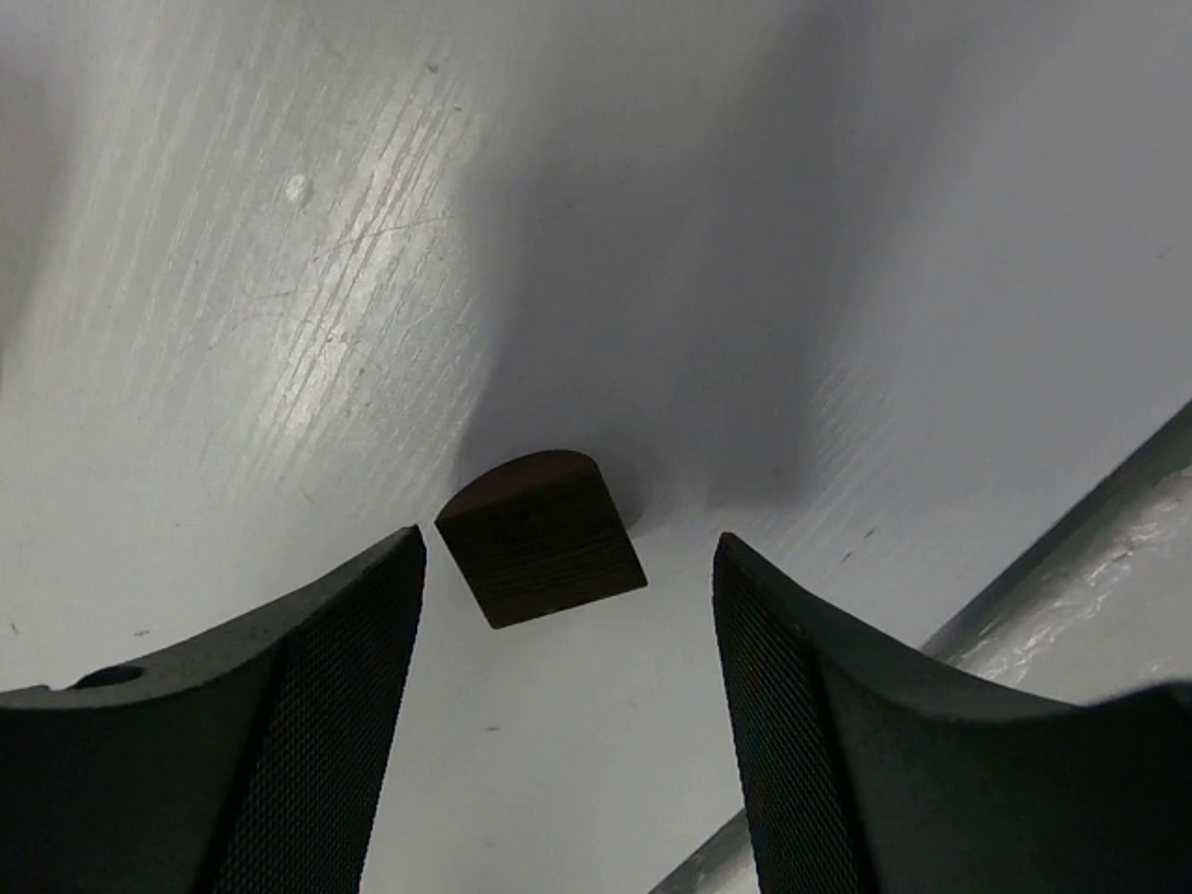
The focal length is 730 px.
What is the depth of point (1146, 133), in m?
0.12
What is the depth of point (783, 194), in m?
0.13
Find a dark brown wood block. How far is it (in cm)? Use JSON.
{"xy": [535, 539], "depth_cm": 14.6}
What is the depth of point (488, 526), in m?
0.14
